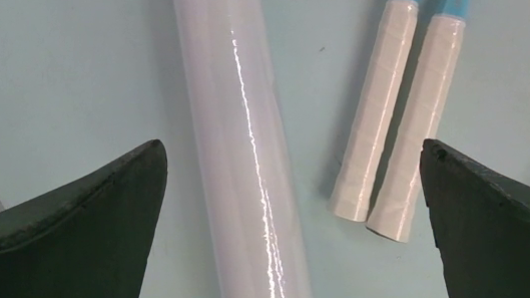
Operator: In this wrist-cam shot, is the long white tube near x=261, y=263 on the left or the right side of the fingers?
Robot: left
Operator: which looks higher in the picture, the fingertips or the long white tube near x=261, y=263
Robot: the fingertips
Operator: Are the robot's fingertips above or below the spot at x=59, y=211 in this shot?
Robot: above
